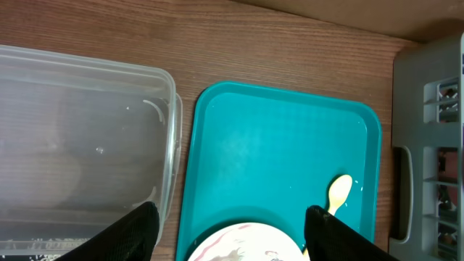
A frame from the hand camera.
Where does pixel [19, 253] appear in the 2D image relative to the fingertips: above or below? In the 2D image, pixel [19, 253] is below the fingertips.
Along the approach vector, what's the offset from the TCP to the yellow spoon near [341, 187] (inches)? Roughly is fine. Still 9 in.
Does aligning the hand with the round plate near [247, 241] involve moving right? yes
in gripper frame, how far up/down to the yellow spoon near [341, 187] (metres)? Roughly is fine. In the gripper's own frame, the vertical correction needed to align with the yellow spoon near [341, 187] is 0.17 m down.
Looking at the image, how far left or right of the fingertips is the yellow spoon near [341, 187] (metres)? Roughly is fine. 0.17 m to the right to line up with the yellow spoon near [341, 187].
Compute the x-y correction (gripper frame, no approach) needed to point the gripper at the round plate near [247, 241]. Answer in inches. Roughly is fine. The sideways and vertical offset from the gripper's axis to the round plate near [247, 241] is 1 in to the right and 8 in down.
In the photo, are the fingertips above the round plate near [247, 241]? Yes.
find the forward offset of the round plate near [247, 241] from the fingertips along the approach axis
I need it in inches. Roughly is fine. That'd be 6 in.
